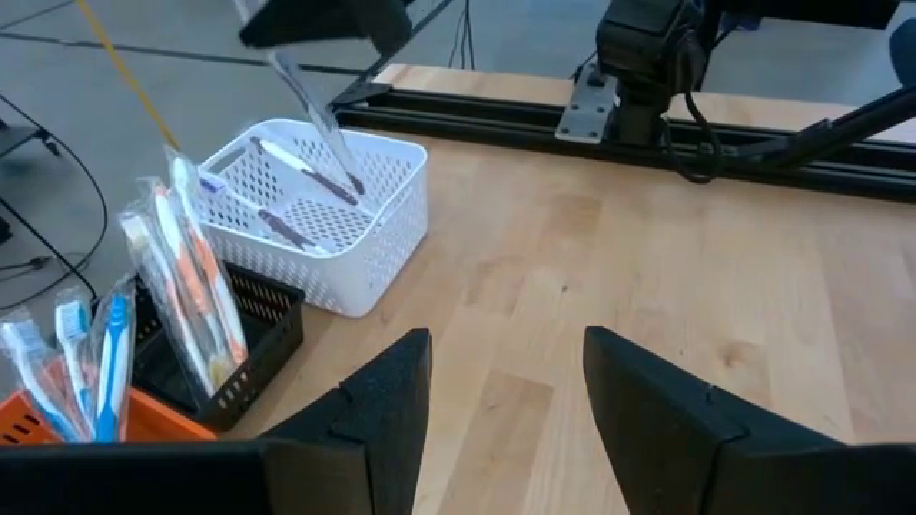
Which direction in the camera image, right or left, would you advise sending the gripper so it ends up nearer the toothbrush @ (20, 334)?
left

Which way, left or right, should the toothbrush @ (20, 334) be pushed, as seen from the camera, to bring it to the middle of the picture?
right

Suppose the arm on whichever side of the frame is closer handles the orange bin @ (158, 424). Is that the right-side arm?
no

